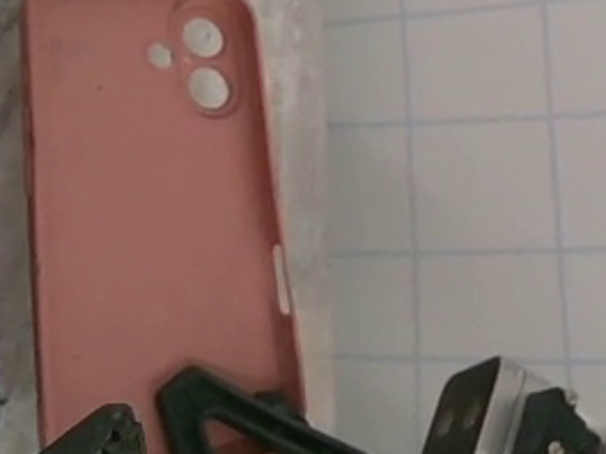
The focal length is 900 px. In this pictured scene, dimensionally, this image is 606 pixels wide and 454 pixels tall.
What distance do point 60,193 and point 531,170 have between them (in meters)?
0.326

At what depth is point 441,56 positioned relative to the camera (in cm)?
53.7

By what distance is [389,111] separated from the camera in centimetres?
55.2

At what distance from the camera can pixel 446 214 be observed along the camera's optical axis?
1.771 feet

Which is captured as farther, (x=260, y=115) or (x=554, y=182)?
(x=554, y=182)

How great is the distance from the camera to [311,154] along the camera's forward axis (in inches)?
18.68

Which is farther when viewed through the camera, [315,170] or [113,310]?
[315,170]

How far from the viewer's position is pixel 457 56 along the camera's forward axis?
53.3 cm

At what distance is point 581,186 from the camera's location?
50.5cm

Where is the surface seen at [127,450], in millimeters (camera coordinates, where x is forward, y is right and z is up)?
(94, -17, -22)

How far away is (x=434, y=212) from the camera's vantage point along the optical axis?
0.543m

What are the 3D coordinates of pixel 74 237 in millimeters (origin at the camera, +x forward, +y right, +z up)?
(261, -63, -2)

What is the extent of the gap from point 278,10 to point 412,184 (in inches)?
6.08

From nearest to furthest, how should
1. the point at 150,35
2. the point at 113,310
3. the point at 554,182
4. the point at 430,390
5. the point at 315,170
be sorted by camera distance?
1. the point at 113,310
2. the point at 150,35
3. the point at 315,170
4. the point at 554,182
5. the point at 430,390

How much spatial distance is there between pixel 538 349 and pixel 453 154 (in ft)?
0.409

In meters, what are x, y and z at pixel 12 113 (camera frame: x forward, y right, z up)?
(0.278, -0.086, 0.035)

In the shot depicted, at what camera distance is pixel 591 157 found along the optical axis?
0.502 m

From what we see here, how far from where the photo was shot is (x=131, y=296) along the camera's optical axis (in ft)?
0.872

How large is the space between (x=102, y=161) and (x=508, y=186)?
311mm

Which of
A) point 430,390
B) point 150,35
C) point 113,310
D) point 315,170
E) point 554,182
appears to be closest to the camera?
point 113,310

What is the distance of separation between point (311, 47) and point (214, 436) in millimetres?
263

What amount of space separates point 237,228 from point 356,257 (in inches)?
11.20

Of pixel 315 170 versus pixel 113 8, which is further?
pixel 315 170
